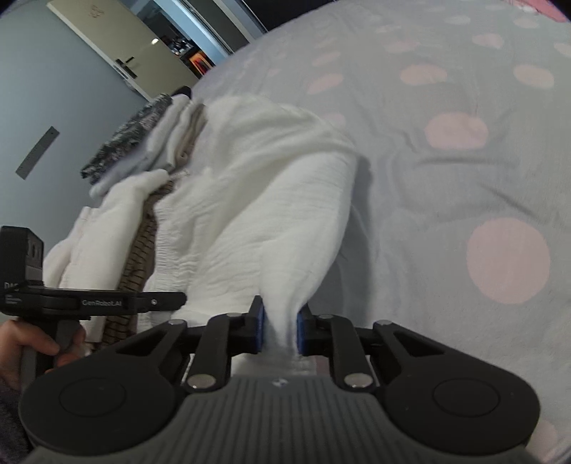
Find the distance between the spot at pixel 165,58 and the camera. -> 195.9 cm
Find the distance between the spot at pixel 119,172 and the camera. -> 50.7 cm
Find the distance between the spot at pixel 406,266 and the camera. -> 18.8 cm
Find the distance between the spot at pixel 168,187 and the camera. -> 47.0 cm
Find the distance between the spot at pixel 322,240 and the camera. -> 15.1 cm
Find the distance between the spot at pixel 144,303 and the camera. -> 20.5 cm
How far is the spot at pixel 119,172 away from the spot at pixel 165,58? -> 230.8 cm
